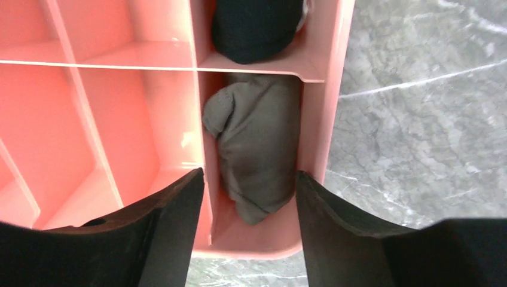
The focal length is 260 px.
(1) How far do the fingertips need to slide left or right to match up with the pink tray at (111, 63) in cm? Tell me briefly.
Solution: Probably 6.9 cm to the left.
(2) Tell me how much farther the gripper must advance to line up with the pink tray at (111, 63). Answer in cm. Tell me briefly.
Solution: About 3.3 cm, forward only.
